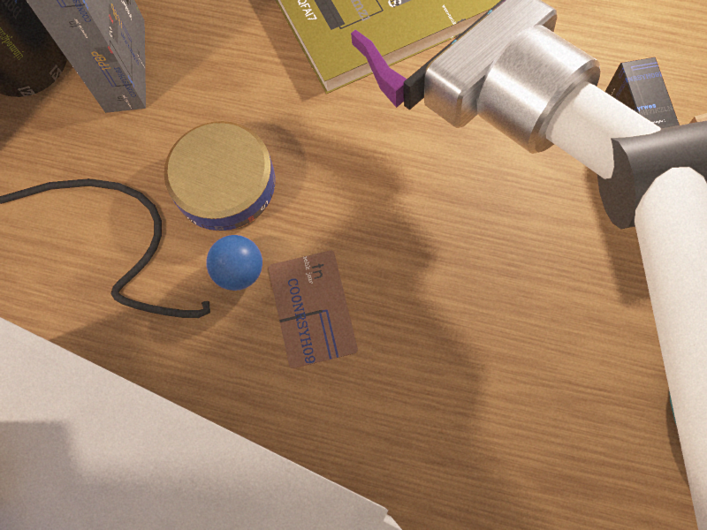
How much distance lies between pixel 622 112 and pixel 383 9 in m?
0.277

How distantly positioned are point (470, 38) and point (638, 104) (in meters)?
0.147

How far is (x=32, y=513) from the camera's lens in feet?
0.750

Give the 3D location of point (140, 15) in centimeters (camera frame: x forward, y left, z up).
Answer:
(64.1, 18.9, 22.2)

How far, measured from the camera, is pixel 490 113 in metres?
0.452

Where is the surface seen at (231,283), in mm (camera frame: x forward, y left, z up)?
(542, 92, -14)

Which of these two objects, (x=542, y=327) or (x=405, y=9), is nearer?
(x=542, y=327)

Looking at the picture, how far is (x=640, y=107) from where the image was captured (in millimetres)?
516

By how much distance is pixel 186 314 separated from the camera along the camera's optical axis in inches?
22.08

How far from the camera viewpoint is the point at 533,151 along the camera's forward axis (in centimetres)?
45.6

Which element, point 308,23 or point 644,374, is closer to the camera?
point 644,374

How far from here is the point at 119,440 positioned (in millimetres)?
235

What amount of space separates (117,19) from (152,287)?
0.701 ft

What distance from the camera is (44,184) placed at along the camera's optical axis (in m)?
0.601

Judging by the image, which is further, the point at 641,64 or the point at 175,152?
the point at 175,152

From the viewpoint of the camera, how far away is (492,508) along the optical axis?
514 mm

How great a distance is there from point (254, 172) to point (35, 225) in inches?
7.52
